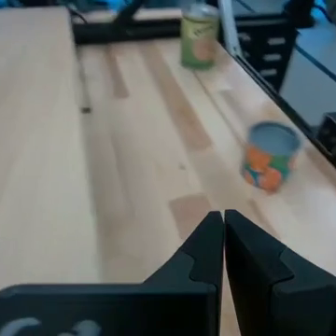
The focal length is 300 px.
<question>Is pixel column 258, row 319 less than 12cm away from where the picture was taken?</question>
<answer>yes</answer>
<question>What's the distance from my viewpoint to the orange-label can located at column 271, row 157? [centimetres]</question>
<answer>32.7cm</answer>
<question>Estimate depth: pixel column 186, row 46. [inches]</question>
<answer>21.9in</answer>
